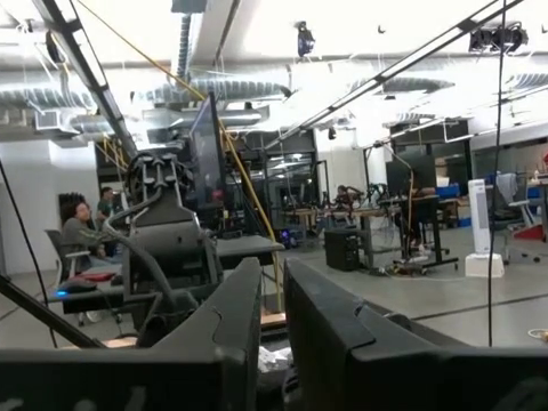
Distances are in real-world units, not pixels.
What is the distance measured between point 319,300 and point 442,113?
20.058 ft

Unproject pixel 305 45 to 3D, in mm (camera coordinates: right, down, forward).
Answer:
(321, -1702, 3963)

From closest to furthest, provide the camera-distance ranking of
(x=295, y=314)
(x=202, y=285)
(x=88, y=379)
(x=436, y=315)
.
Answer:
(x=88, y=379), (x=295, y=314), (x=202, y=285), (x=436, y=315)

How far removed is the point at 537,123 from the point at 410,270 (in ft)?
10.386

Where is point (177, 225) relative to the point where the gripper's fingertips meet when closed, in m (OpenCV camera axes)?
(-0.099, 0.001, 0.258)

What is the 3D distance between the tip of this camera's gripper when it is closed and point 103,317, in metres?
1.151

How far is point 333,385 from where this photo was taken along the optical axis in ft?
0.219

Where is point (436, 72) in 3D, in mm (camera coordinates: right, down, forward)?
(2064, -1704, 4921)

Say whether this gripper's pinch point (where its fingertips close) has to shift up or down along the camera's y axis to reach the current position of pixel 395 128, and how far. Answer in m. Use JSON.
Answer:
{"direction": "up", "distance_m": 1.150}

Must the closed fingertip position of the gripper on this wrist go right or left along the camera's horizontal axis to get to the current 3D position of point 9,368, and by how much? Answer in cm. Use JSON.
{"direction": "left", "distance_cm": 2.5}

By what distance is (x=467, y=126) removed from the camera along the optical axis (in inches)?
222.92

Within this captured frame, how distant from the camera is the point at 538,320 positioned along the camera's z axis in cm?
284.2

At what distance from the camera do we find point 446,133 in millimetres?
5633

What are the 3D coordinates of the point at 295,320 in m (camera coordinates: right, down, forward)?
(0.005, 0.028, 0.092)

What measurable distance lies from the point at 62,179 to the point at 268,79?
3.062 m

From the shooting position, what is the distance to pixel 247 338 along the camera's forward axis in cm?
6.2

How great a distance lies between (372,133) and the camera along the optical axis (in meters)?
5.661

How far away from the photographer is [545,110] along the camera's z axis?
549.0cm

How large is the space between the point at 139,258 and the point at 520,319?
3.306 metres

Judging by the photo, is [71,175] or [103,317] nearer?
[103,317]

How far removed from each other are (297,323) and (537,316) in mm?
3490

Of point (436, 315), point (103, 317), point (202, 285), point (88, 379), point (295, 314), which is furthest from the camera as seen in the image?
point (436, 315)

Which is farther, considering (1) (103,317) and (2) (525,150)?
(2) (525,150)

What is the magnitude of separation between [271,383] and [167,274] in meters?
0.131

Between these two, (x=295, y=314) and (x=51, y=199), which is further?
(x=51, y=199)

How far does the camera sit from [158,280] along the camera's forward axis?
0.302 metres

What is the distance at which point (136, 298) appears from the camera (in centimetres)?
29.8
